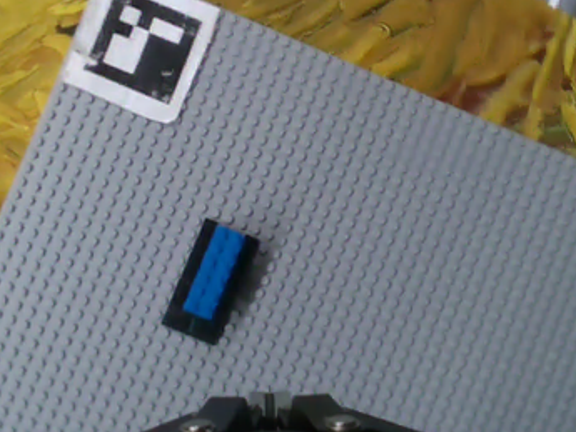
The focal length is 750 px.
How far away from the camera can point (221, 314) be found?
1.366ft

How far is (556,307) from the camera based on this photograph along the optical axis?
1.416ft

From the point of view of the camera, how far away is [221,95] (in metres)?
0.417

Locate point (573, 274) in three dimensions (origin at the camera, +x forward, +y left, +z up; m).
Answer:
(0.431, -0.162, -0.033)

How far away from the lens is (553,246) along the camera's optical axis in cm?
43.1

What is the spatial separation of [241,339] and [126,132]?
0.131 m

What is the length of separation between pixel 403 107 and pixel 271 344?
0.152 meters

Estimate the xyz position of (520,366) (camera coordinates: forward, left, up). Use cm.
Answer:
(43.1, -13.1, -8.5)

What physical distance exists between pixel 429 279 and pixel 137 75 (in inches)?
7.81

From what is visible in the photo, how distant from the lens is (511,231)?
429mm

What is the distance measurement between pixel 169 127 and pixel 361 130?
0.352ft

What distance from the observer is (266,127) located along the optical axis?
16.45 inches

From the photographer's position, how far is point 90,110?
41.3 centimetres

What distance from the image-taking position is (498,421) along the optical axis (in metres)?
0.431

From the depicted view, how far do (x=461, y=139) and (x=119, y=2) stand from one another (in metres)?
0.205

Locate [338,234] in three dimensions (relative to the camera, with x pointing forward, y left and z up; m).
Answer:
(0.423, -0.028, -0.010)

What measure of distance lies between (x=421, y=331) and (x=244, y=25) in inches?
7.78

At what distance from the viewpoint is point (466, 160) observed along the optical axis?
427mm
